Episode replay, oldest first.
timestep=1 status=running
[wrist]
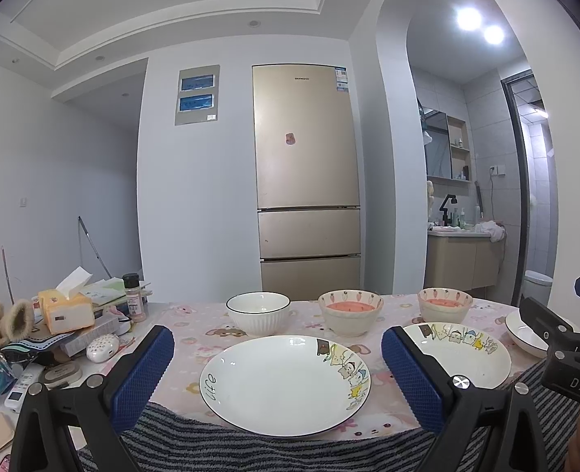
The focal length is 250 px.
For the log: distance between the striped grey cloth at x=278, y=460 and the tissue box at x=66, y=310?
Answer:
Roughly 0.39 metres
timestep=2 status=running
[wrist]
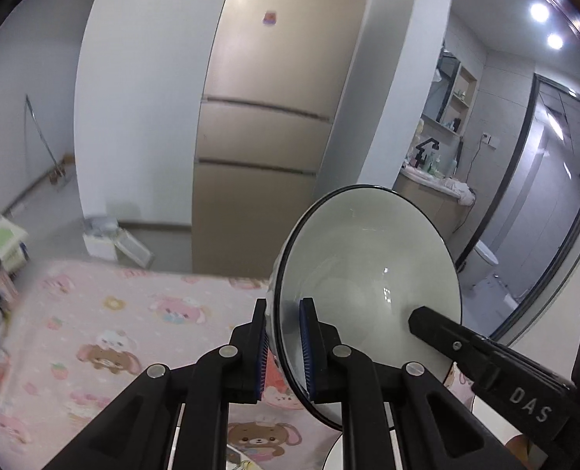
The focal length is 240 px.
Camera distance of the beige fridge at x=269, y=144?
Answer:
Roughly 0.88 metres
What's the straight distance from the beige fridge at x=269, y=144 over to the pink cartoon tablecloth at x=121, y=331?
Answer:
Roughly 0.81 metres
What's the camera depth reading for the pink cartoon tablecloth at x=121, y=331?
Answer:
Roughly 0.25 metres
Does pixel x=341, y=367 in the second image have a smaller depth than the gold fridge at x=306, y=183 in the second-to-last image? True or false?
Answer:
True
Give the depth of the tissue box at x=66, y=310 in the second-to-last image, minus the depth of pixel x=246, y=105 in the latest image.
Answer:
-0.49 metres
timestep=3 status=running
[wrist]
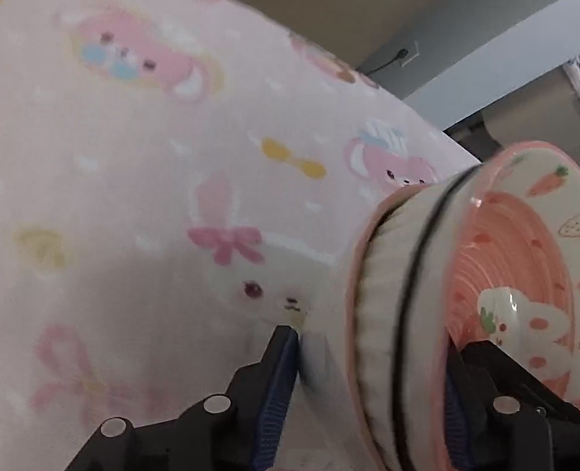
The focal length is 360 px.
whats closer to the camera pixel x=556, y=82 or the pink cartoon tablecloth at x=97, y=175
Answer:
The pink cartoon tablecloth at x=97, y=175
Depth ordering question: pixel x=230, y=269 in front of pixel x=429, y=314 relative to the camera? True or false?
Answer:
False
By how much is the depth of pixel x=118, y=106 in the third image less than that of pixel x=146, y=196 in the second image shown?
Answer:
1.25 metres
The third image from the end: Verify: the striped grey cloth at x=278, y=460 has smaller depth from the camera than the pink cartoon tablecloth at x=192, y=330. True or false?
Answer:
True
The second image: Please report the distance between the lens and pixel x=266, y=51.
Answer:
Roughly 0.66 metres
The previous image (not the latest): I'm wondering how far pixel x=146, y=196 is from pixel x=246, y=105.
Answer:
Roughly 1.03 metres
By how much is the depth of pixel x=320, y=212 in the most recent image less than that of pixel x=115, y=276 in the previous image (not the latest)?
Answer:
0.15 metres
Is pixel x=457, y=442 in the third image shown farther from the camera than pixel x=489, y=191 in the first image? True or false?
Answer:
False
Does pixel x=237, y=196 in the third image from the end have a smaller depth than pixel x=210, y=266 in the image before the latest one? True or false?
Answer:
False
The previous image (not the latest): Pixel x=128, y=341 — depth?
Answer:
Roughly 0.24 metres
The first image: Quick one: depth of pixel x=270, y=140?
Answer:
Roughly 1.19 metres
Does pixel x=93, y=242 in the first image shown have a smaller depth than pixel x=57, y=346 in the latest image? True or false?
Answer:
False
